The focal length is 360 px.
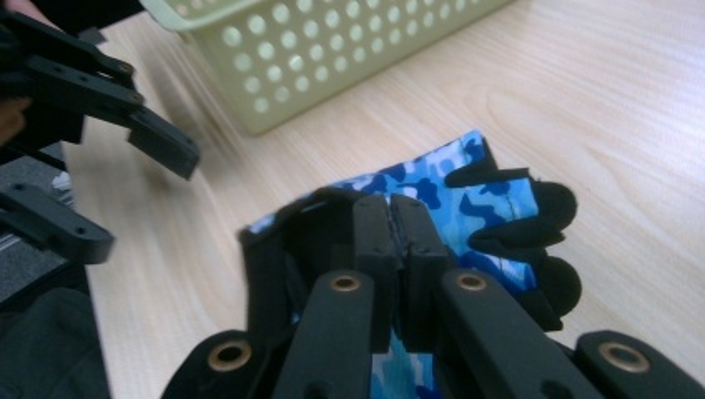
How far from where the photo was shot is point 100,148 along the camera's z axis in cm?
26.6

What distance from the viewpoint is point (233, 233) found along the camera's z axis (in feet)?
0.66

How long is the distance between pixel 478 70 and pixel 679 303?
0.17 meters

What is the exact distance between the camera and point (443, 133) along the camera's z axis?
21.9 centimetres

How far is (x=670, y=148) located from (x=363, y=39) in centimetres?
18.5

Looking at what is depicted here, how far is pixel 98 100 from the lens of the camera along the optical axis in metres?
0.18

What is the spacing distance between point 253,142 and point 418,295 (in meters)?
0.20

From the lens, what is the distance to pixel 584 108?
214 mm

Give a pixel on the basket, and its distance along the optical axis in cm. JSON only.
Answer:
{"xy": [333, 50], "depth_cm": 23.1}

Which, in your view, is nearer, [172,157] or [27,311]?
[172,157]

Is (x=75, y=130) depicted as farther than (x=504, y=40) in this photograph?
No

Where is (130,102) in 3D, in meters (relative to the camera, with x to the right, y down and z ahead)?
(-0.116, -0.051, 0.188)

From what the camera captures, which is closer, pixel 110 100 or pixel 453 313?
pixel 453 313

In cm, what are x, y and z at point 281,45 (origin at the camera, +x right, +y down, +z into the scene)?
(-4.0, -8.9, 20.8)

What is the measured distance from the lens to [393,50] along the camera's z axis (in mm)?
259

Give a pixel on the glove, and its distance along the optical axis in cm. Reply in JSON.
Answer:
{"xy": [489, 200], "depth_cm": 11.6}

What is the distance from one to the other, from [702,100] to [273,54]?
0.805 ft

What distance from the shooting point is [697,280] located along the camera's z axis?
148mm

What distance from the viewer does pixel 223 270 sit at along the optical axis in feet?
0.61
